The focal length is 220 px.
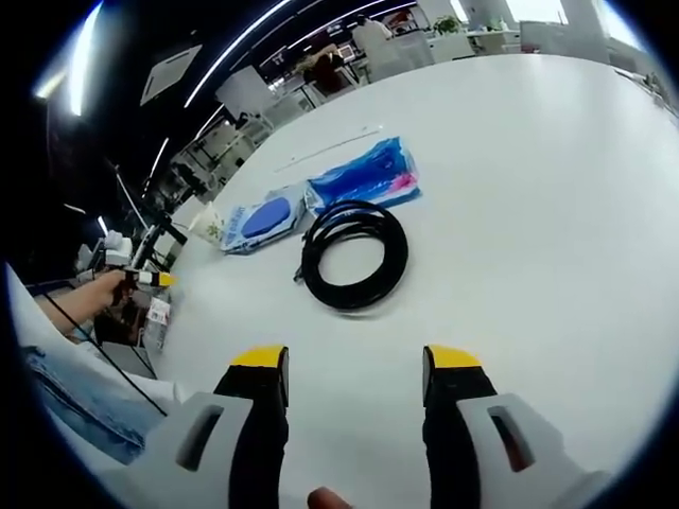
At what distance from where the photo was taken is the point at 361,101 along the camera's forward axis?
0.59 metres

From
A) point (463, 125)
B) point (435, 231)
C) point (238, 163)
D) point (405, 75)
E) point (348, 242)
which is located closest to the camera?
point (435, 231)

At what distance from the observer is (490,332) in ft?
0.37

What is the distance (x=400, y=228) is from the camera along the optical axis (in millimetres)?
190

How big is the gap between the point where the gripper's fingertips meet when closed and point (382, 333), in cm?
2.7

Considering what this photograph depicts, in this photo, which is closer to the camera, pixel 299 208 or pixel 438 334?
pixel 438 334

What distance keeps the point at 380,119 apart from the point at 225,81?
225.83 inches

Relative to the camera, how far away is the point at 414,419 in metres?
0.10

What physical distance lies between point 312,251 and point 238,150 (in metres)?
4.54

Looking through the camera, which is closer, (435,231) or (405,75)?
(435,231)

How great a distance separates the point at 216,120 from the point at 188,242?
5190 mm

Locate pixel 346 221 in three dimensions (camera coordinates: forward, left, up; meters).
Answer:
(0.230, 0.004, 0.028)

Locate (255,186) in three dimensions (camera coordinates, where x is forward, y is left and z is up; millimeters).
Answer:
(538, 250, 165)

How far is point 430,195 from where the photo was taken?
210mm

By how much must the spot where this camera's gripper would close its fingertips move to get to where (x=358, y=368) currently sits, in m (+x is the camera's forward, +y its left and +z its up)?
(0.016, 0.006, -0.030)

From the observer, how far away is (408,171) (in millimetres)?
239

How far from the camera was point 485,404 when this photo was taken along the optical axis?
0.168 feet

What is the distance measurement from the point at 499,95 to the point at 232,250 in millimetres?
559

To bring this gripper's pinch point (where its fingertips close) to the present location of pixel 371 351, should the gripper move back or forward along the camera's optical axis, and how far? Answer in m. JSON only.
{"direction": "forward", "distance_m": 0.020}

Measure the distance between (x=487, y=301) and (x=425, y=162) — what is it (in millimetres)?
182

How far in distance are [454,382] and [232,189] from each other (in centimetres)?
80.8

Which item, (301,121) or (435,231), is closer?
(435,231)

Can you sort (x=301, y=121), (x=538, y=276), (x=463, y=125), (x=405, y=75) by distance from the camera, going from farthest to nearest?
1. (x=301, y=121)
2. (x=405, y=75)
3. (x=463, y=125)
4. (x=538, y=276)

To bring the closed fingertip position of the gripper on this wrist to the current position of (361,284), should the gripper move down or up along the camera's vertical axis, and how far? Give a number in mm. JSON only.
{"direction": "up", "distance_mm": 27}

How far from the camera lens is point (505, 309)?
11.6cm

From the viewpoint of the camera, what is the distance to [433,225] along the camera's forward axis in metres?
0.19

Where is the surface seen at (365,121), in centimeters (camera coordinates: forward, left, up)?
(43.6, -3.4, 28.0)
